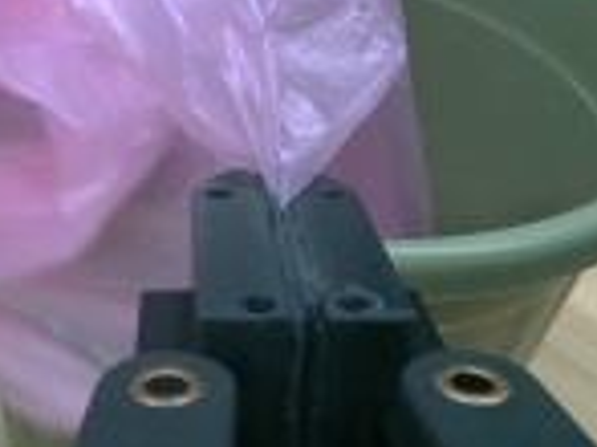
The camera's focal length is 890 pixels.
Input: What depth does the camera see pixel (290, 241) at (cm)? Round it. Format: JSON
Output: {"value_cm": 10}
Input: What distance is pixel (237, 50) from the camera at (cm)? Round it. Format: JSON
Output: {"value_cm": 13}
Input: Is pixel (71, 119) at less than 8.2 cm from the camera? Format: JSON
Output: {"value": false}
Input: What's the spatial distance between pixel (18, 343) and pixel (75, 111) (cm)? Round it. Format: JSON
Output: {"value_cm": 5}
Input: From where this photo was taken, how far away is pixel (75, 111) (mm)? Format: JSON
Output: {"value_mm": 131}
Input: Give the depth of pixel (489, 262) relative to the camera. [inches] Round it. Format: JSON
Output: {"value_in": 7}
